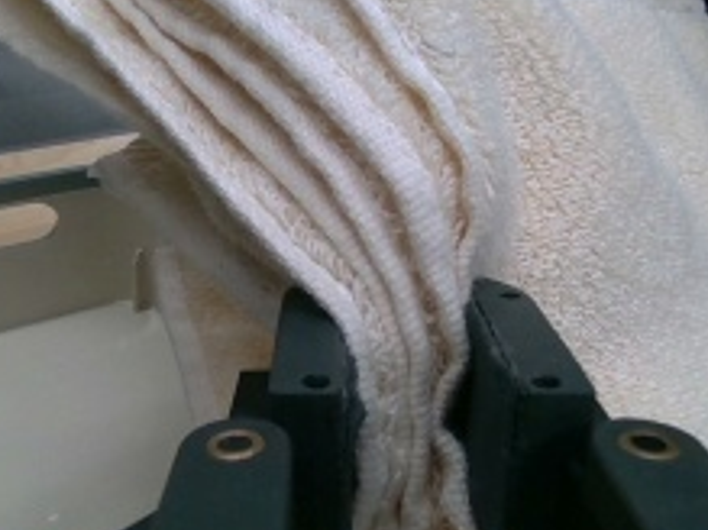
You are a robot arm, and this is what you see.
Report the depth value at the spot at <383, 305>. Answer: ~93 mm
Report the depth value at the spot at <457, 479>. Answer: ~91 mm
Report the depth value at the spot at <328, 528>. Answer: ~77 mm
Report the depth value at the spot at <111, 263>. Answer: ~377 mm
